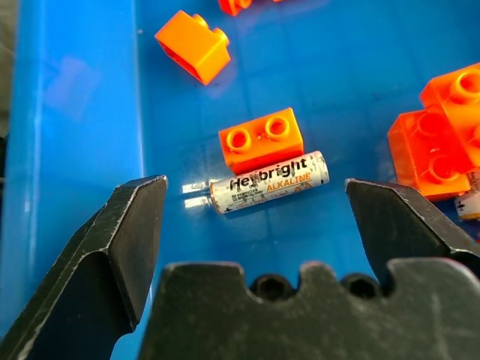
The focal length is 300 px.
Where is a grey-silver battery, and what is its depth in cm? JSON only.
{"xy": [270, 182], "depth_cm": 11.6}
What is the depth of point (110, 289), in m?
0.065
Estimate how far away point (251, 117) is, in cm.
13.6
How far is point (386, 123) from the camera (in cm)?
12.3
